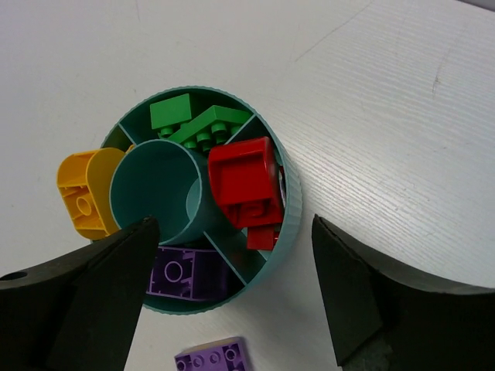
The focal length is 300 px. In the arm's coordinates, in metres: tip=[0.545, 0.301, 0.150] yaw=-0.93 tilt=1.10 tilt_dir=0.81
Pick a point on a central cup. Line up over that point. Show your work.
Central cup: at (155, 189)
Spot straight below the gripper: (255, 228)
Offset right in the image ≈ -0.073 m
Offset up in the image ≈ 0.027 m
Image right, in the arm's axes = (cos(yaw), sin(yaw)) = (cos(-0.93), sin(-0.93)) = (0.598, -0.802)
Image up, in the arm's axes = (-sin(yaw), cos(yaw)) = (0.802, 0.598)
Move = offset right · image right + offset up · image up = -0.073 · (0.598, -0.802) + 0.027 · (0.802, 0.598) = (-0.022, 0.075) m
New position = tip + move = (0.545, 0.301) + (-0.022, 0.075) = (0.523, 0.376) m
Distance to move = √((-0.022)² + 0.075²) = 0.078 m
Lined up to begin with (within 0.02 m)? 0.078 ≥ 0.02, so no
